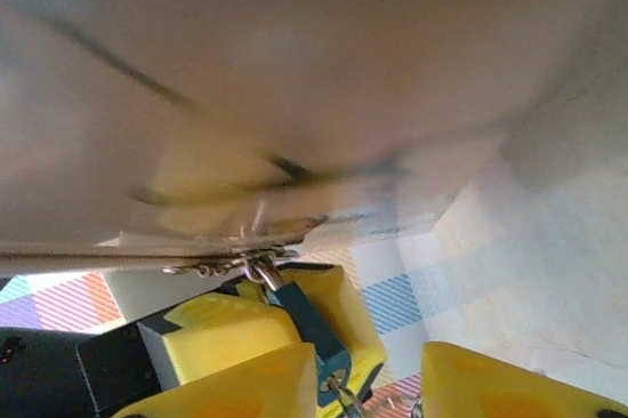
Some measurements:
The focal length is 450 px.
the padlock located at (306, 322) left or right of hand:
Left.
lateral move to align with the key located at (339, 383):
7mm to the left.
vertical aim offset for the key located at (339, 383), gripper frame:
25mm down.
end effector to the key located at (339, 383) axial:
17mm.
